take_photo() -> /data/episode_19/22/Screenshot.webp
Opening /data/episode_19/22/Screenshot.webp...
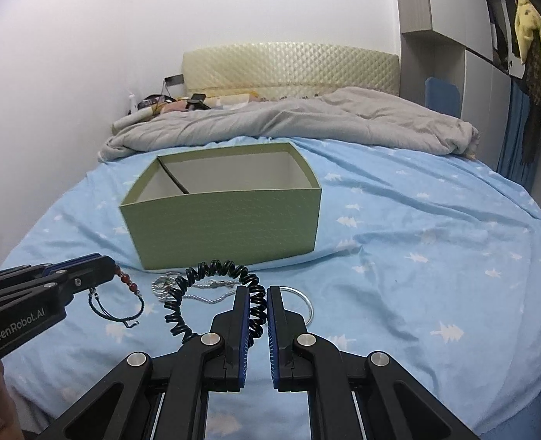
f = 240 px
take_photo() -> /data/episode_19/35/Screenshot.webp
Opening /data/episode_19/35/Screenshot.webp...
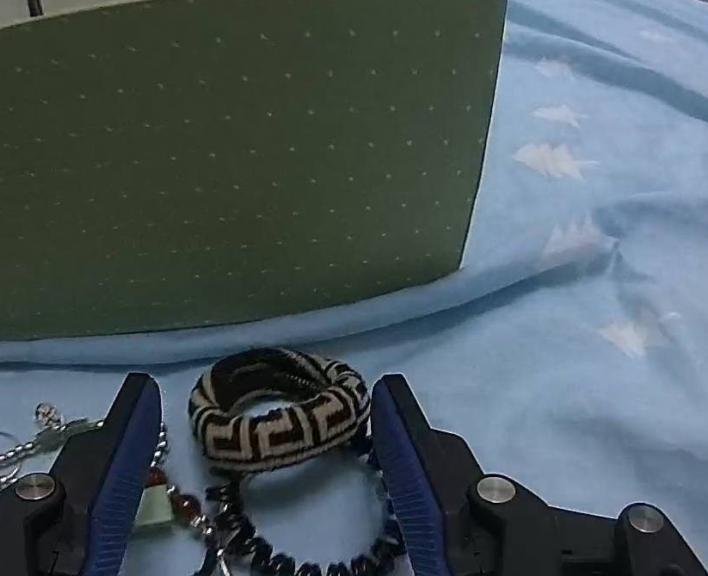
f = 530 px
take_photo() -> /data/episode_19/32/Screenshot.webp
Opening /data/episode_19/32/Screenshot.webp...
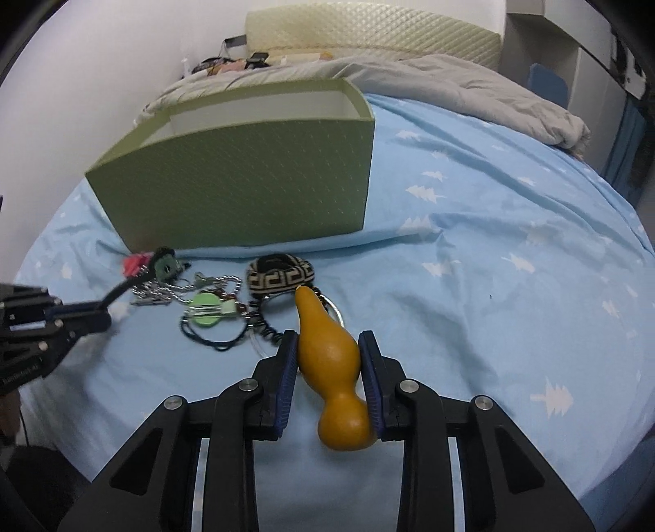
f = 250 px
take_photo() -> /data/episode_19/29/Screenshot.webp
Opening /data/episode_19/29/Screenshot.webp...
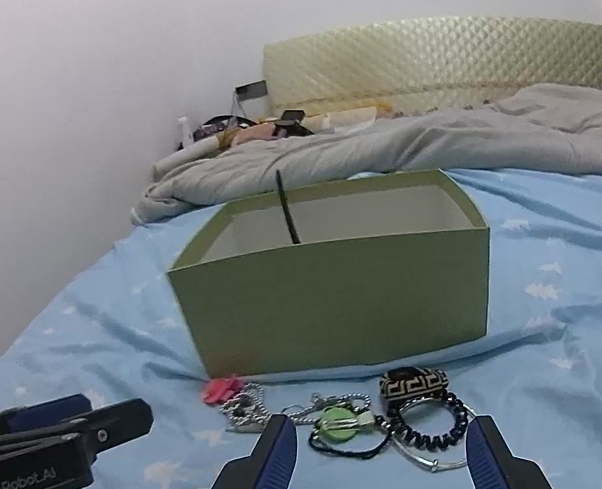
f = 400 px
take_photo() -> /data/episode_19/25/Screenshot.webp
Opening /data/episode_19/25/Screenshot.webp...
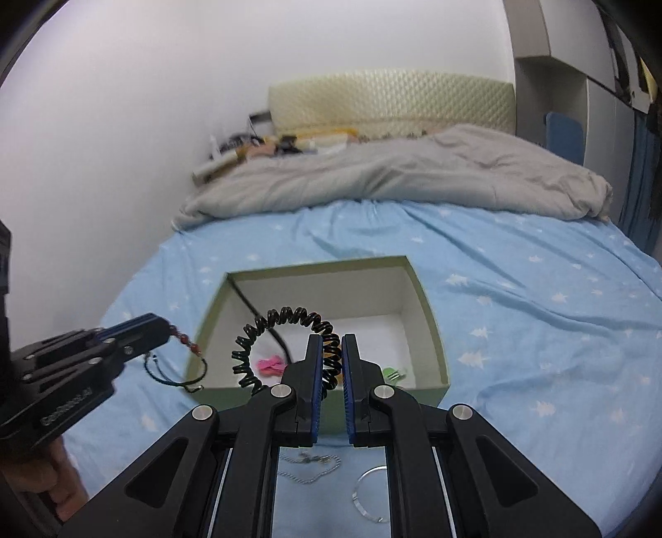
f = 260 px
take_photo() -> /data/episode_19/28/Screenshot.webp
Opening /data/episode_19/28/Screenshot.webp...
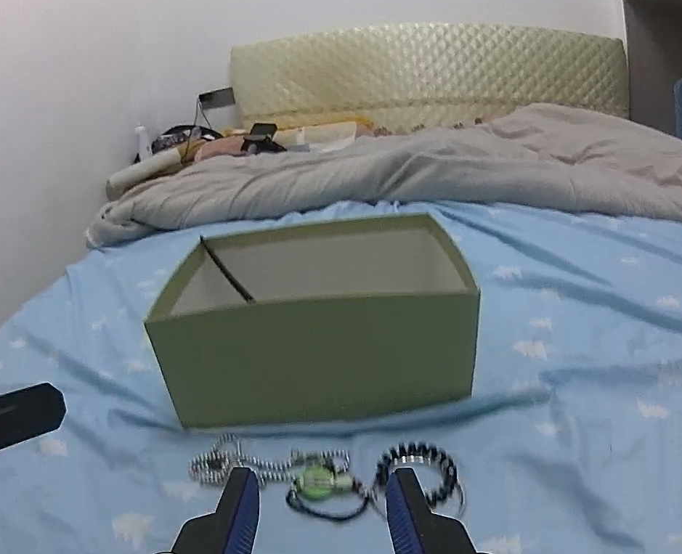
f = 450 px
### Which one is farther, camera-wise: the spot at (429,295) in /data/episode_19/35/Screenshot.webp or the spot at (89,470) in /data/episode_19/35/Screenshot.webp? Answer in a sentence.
Of the spot at (429,295) in /data/episode_19/35/Screenshot.webp and the spot at (89,470) in /data/episode_19/35/Screenshot.webp, the more distant from the viewpoint is the spot at (429,295) in /data/episode_19/35/Screenshot.webp.

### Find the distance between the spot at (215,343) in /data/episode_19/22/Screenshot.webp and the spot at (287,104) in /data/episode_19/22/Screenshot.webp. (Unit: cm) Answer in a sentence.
The segment joining the spot at (215,343) in /data/episode_19/22/Screenshot.webp and the spot at (287,104) in /data/episode_19/22/Screenshot.webp has a length of 88.6 cm.

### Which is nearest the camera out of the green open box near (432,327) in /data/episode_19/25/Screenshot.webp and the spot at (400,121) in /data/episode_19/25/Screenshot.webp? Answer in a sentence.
Between the green open box near (432,327) in /data/episode_19/25/Screenshot.webp and the spot at (400,121) in /data/episode_19/25/Screenshot.webp, the one closer to the camera is the green open box near (432,327) in /data/episode_19/25/Screenshot.webp.

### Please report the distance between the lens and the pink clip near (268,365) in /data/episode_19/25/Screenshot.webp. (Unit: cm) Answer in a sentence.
The camera depth at the pink clip near (268,365) in /data/episode_19/25/Screenshot.webp is 32.0 cm.

